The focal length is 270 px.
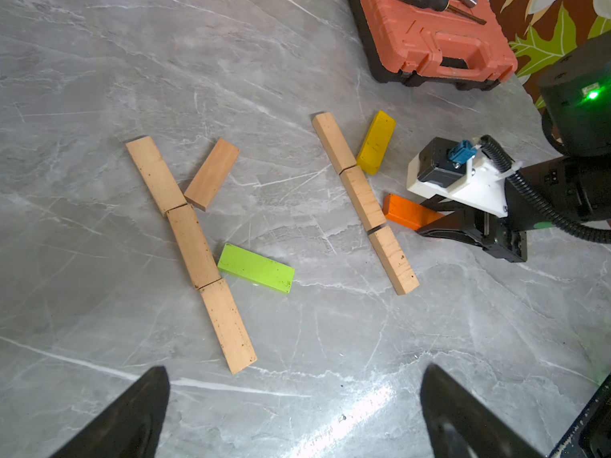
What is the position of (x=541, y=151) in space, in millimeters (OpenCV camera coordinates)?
(441, -136, 528)

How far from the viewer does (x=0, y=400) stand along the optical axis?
0.184 metres

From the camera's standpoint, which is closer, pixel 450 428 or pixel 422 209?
pixel 450 428

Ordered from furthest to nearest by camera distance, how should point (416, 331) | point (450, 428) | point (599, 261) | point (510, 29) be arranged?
point (510, 29), point (599, 261), point (416, 331), point (450, 428)

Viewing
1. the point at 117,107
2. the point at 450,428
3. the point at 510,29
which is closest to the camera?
the point at 450,428

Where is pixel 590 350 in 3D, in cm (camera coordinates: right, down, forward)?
(41.6, 16.7, 41.5)

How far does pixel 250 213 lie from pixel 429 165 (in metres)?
0.179

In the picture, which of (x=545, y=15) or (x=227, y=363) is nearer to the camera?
(x=227, y=363)

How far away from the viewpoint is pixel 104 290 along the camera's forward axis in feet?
0.738

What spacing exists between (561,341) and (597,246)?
0.216 m

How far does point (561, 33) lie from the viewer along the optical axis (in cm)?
56.2

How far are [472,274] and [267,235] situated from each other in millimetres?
287

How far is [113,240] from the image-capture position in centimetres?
23.8

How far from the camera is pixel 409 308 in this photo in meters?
0.328

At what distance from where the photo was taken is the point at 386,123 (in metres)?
0.385

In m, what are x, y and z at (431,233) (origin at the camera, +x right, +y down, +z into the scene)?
(0.160, 0.006, 0.352)

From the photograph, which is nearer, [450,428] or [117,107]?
[450,428]

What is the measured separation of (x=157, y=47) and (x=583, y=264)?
70.3 cm

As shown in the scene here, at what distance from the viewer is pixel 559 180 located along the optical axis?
0.236m

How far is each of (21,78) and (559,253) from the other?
73.7 centimetres

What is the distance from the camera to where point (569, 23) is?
0.549 metres

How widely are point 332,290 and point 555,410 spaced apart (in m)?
0.331

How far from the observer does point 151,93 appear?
0.292 metres
